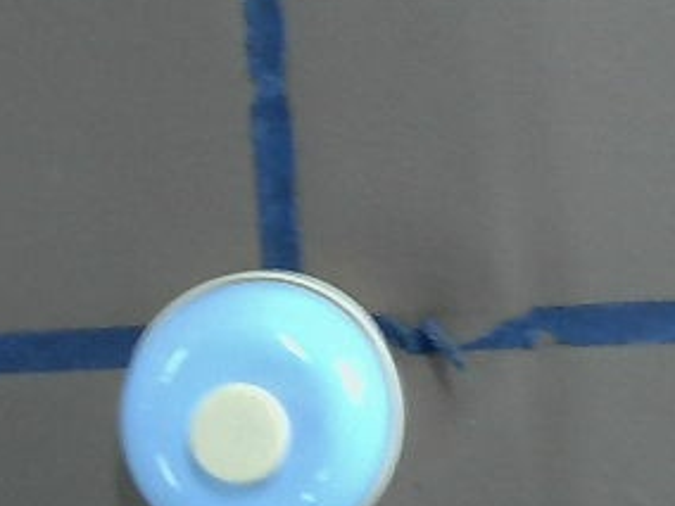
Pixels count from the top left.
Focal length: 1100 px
Question: At what distance from the camera does the spot @ (429, 336) appear? A rough figure will do.
Answer: approx. 10 inches

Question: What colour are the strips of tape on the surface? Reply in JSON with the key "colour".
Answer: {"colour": "blue"}

Question: From the camera, how far is the point at (505, 222)? A rough figure will do.
Answer: approx. 10 inches

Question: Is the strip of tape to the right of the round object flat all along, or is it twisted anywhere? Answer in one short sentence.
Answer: It is twisted and crumpled near the round object.

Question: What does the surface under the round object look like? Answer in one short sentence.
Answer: It is a plain grey surface marked with strips of tape.

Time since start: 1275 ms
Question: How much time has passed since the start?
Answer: 1275 ms

